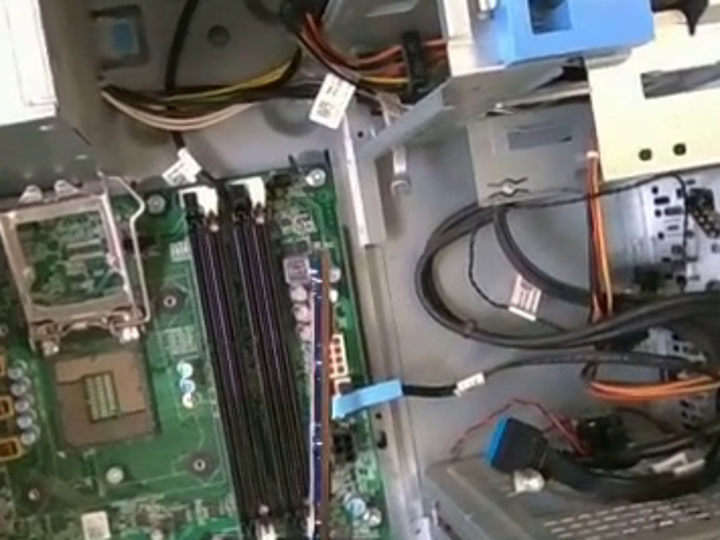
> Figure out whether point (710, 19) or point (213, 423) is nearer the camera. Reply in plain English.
Between point (213, 423) and point (710, 19), the one more in the foreground is point (710, 19).
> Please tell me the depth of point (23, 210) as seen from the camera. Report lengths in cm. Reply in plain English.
The depth of point (23, 210) is 31.3 cm.
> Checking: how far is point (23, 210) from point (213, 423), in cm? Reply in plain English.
A straight line from point (23, 210) to point (213, 423) would be 12.4 cm long.
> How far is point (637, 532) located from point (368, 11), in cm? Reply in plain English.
In the real scene, point (637, 532) and point (368, 11) are separated by 20.6 cm, point to point.
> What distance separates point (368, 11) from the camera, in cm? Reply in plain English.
Looking through the camera, point (368, 11) is about 30.4 cm away.
